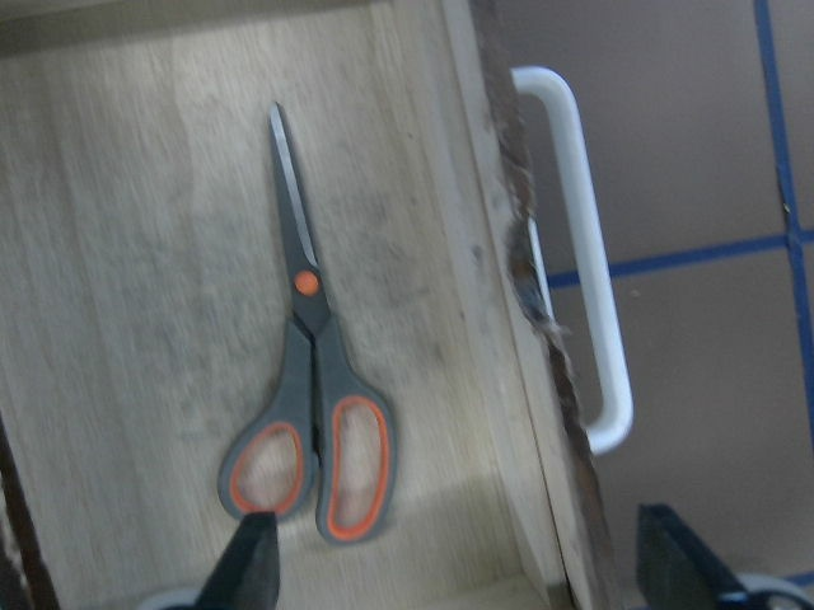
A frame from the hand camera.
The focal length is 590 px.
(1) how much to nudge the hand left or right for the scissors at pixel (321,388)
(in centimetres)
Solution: 5.2 cm left
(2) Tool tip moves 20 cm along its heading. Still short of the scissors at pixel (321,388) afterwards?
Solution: no
